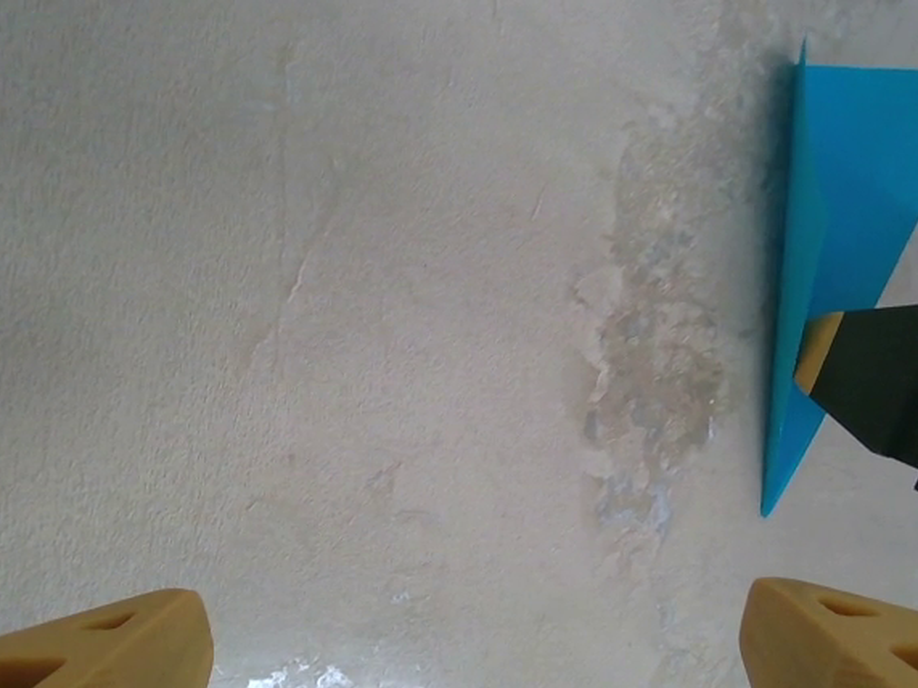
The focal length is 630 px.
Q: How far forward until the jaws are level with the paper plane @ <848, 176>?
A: 21.9 cm
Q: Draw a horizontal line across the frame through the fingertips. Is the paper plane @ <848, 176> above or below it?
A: above
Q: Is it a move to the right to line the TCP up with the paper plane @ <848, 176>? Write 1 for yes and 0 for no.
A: 1
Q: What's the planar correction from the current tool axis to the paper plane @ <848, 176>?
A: right 16.8 cm and up 3.3 cm
